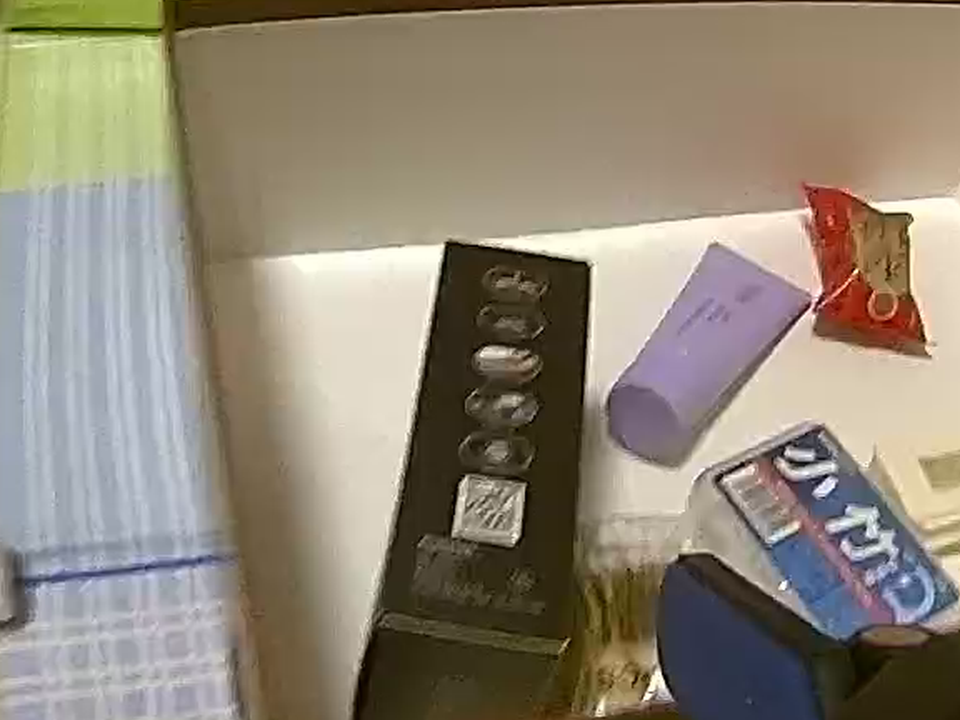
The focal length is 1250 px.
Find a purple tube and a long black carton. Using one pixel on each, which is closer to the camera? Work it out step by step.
Purple tube: at (705, 352), depth ≈ 39.7 cm
Long black carton: at (489, 477), depth ≈ 29.4 cm
Comparison: 29.4 < 39.7
Answer: long black carton
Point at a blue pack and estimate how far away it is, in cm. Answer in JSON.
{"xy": [830, 527], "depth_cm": 34.3}
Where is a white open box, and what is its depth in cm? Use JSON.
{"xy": [597, 110], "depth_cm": 42.5}
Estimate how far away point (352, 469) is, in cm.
39.2
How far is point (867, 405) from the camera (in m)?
0.414
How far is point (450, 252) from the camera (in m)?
0.349
